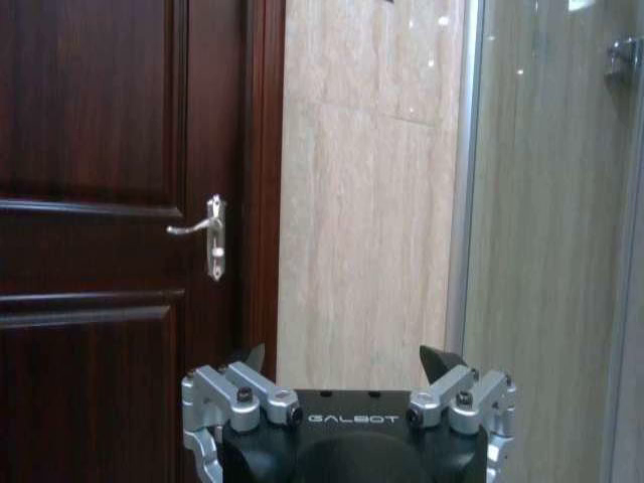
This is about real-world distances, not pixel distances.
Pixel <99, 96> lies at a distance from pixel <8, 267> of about 289 mm.
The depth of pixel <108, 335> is 662 mm.
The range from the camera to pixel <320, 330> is 734 mm.
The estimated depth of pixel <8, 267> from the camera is 600 mm.
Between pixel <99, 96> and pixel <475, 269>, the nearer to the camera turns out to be pixel <99, 96>.
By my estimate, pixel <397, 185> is 790 mm from the camera.
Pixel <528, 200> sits 902 mm from the camera.
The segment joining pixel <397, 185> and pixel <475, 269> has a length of 281 mm.
